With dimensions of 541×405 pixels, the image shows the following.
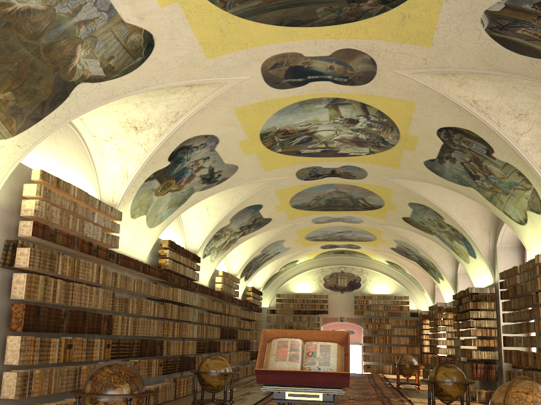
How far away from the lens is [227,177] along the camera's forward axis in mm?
18434

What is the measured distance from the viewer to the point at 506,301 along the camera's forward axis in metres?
15.8

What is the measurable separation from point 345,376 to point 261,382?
1146 millimetres

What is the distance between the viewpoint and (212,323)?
23.7 m

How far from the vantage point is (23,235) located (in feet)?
34.4

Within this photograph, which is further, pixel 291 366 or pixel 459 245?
pixel 459 245

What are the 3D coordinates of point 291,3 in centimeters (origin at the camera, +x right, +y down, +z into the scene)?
(35, -341, 1021)

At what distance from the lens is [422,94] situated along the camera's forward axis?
512 inches

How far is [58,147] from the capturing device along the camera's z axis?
12667mm

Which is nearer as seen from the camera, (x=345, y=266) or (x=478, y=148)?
(x=478, y=148)

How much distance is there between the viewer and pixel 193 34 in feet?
35.0

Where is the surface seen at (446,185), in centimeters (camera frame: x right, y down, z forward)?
(534, -52, 1810)

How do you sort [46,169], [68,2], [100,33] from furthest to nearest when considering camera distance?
[46,169] > [100,33] > [68,2]

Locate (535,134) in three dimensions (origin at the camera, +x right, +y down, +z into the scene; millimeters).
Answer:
(5686, -1450, 12882)

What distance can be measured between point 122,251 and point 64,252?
311 cm

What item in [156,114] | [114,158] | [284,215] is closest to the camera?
[156,114]

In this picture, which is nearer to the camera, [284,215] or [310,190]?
[310,190]

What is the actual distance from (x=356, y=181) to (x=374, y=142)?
446 cm

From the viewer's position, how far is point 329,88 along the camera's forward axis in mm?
13563

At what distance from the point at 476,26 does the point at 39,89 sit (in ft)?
24.1

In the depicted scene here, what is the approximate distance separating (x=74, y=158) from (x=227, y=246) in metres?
12.4

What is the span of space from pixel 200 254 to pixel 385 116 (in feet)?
34.9

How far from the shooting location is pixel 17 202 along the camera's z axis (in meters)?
11.1
